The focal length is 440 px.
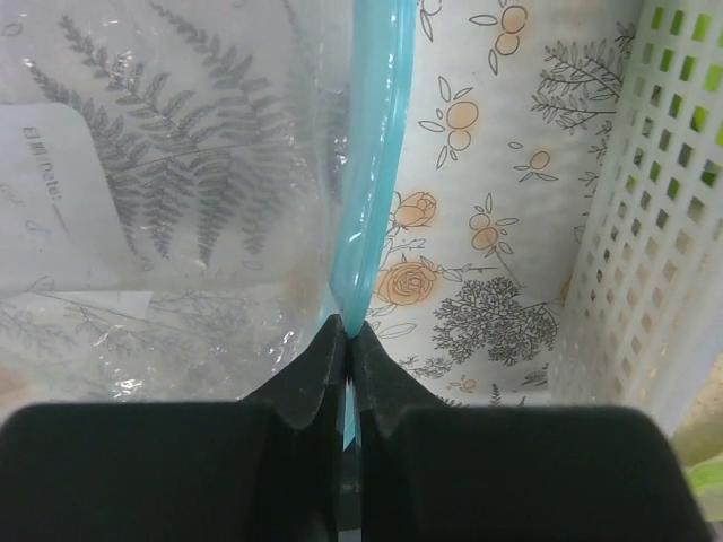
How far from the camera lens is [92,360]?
22.1cm

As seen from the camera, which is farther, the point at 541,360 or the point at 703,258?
the point at 541,360

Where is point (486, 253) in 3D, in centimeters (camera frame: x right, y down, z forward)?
(6.5, -1.1, 21.5)

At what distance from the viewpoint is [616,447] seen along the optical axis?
0.03 meters

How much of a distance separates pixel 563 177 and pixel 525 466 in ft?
0.64

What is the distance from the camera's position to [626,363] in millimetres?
154

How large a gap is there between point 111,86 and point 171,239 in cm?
6.3

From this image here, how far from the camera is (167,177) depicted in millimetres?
175

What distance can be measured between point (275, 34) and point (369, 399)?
131 mm

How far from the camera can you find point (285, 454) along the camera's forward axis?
40 millimetres

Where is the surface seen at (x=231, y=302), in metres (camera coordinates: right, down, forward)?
(-0.058, 0.013, 0.212)

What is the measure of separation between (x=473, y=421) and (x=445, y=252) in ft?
0.60

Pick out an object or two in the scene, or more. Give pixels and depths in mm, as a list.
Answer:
- bag [170, 203]: 181 mm

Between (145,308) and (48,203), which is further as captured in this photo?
(145,308)

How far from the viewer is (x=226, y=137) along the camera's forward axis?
169mm

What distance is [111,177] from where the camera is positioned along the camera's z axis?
0.563 ft

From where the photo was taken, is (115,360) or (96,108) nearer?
(96,108)

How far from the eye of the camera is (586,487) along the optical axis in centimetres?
3.0
